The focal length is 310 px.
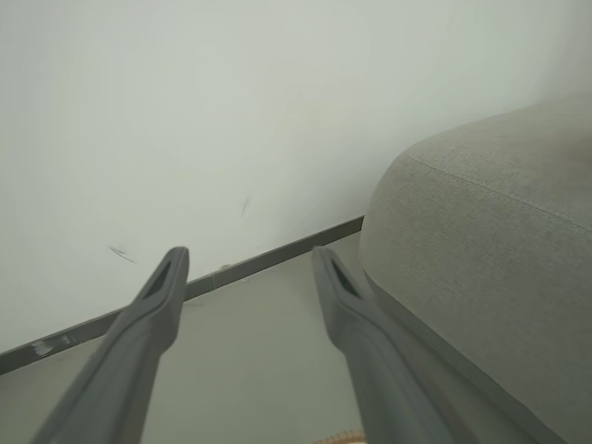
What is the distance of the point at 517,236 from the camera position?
1.194 ft

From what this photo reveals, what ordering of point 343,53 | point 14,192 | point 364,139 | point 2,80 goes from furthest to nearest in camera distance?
point 364,139 → point 343,53 → point 14,192 → point 2,80

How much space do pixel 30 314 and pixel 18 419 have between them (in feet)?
0.574

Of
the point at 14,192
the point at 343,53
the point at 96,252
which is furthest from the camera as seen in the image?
the point at 343,53

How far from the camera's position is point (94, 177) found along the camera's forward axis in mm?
472

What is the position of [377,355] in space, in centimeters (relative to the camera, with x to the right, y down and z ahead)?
(1.7, 2.8, 6.9)

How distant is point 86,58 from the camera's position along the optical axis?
39.3cm

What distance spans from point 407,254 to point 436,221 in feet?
0.251

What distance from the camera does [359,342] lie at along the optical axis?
0.074m

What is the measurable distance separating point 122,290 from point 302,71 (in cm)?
55.9

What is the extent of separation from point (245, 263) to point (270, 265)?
0.071 metres

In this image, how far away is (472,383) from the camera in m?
0.539

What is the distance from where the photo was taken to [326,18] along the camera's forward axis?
0.554 metres

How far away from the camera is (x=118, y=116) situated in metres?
0.451

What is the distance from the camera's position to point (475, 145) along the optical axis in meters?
0.449

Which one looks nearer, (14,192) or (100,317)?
(14,192)

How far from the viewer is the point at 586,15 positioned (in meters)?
0.983

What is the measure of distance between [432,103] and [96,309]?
0.909 meters

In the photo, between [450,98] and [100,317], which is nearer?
[100,317]

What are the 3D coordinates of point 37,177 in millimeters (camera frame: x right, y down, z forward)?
(-396, -68, 426)

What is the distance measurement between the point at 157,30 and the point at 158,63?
45 mm

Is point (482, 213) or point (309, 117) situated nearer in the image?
point (482, 213)

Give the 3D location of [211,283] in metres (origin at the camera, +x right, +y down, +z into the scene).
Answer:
(-0.196, 0.144, 0.710)
